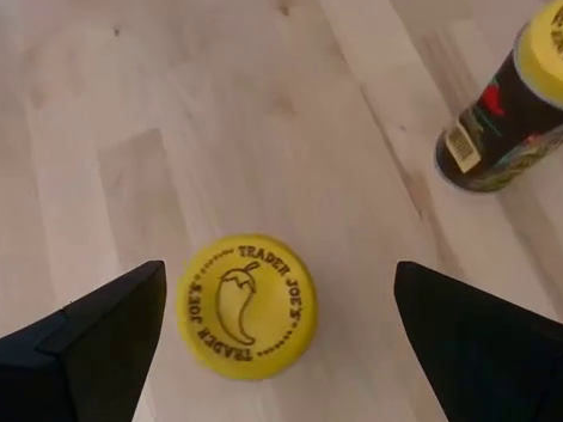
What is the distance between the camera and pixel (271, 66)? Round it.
~28 cm
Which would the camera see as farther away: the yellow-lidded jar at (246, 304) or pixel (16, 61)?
Pixel (16, 61)
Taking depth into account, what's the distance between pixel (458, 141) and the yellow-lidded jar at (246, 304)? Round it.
~17 cm
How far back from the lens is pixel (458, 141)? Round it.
~23 cm
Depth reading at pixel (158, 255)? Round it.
~24 cm
